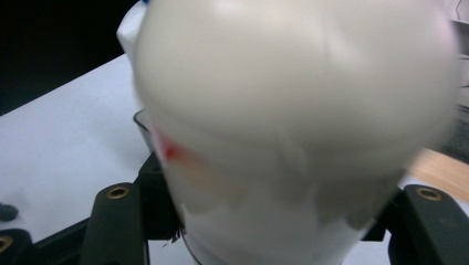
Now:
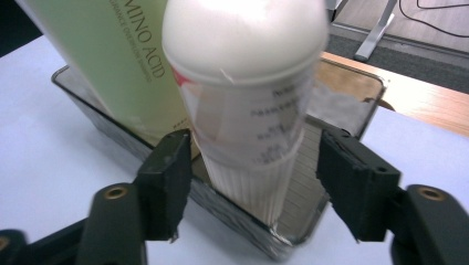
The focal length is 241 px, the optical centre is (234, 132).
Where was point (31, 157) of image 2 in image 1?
[100, 173]
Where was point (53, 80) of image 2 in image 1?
[134, 119]
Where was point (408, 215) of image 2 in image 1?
on the gripper
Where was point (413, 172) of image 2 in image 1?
hidden
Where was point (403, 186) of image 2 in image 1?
hidden
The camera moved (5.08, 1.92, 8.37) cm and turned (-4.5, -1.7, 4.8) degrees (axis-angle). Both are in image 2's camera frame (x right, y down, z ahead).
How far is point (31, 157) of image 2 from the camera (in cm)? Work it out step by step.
Match in image 1: (100, 173)
Lens distortion: small
Corrected for the turn = (100, 173) rotated by (4.5, 1.7, -4.8) degrees = (114, 164)
Disparity in x = 114 − 31 = 83 px
Pixels from centre = 114 − 234 = -120 px
Depth = (focal length × move right − pixels from centre × move ahead) / disparity = (241 × 5.08 − (-120) × 8.37) / 83 = (1224.28 − (-1004.4)) / 83 = 2228.68 / 83 = 26.9 cm
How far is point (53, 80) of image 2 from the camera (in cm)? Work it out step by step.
Match in image 1: (134, 119)
Lens distortion: small
Corrected for the turn = (134, 119) rotated by (4.5, 1.7, -4.8) degrees = (140, 108)
Disparity in x = 140 − 53 = 87 px
Pixels from centre = 140 − 234 = -94 px
Depth = (focal length × move right − pixels from centre × move ahead) / disparity = (241 × 5.08 − (-94) × 8.37) / 87 = (1224.28 − (-786.78)) / 87 = 2011.06 / 87 = 23.1 cm
